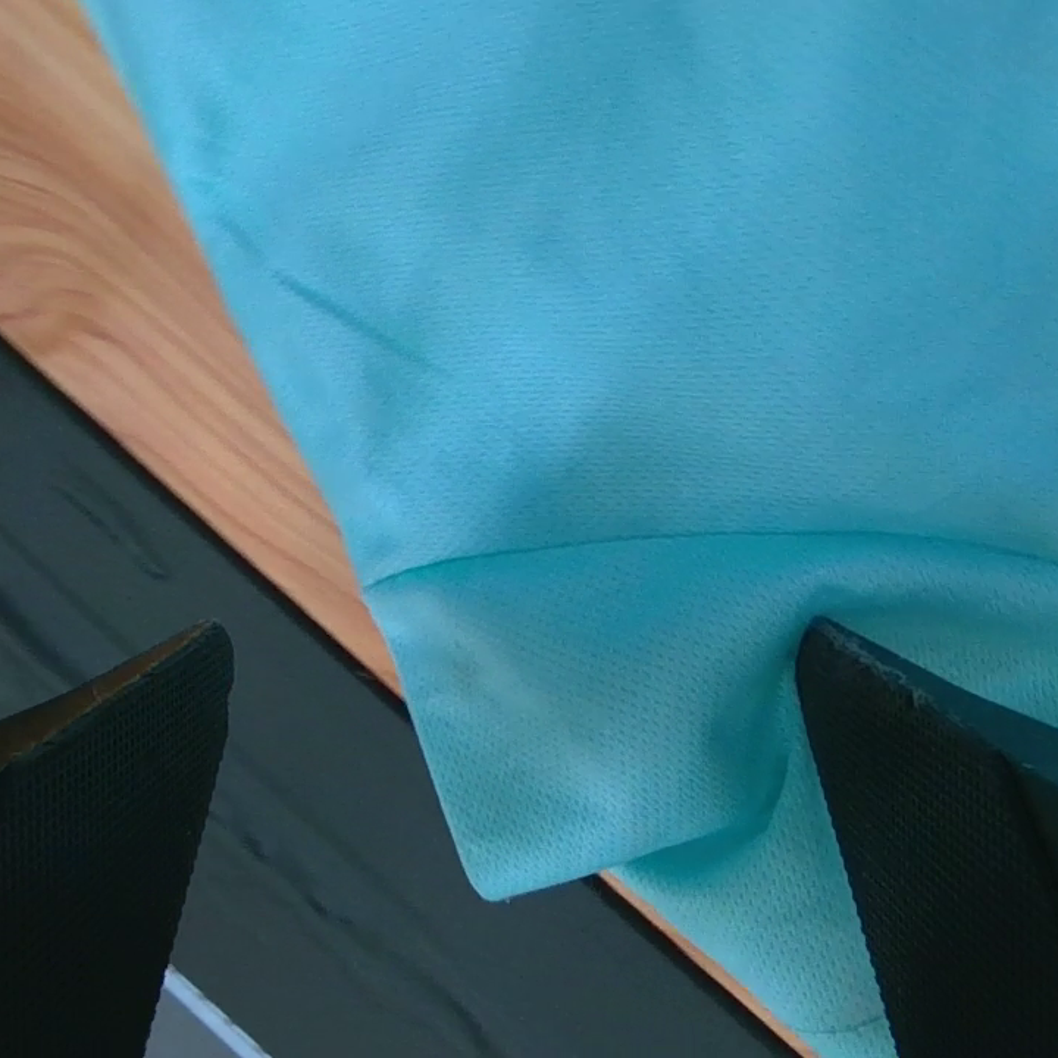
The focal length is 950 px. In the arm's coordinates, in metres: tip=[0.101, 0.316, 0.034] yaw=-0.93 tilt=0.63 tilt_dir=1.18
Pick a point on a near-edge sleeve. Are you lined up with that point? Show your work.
Near-edge sleeve: at (591, 706)
Spot straight below the gripper: (544, 606)
Gap right in the image ~ 0.009 m
Gap up in the image ~ -0.014 m
Image right, in the arm's axes = (cos(yaw), sin(yaw)) = (cos(-0.93), sin(-0.93)) = (0.598, -0.802)
Image up, in the arm's axes = (-sin(yaw), cos(yaw)) = (0.802, 0.598)
Move = gap right * image right + gap up * image up = 0.009 * (0.598, -0.802) + (-0.014) * (0.802, 0.598) = (-0.006, -0.016) m
Goal = tip + move = (0.101, 0.316) + (-0.006, -0.016) = (0.095, 0.300) m
Length of the move = sqrt((-0.006)**2 + (-0.016)**2) = 0.017 m
Lined up (within 0.02 m)? 0.017 < 0.02, so yes
